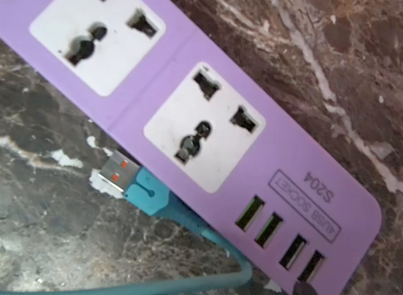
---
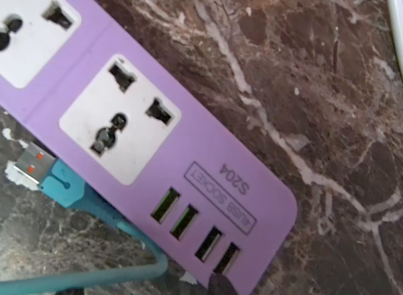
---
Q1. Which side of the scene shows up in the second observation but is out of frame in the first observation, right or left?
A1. Right.

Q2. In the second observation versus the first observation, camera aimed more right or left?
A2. Right.

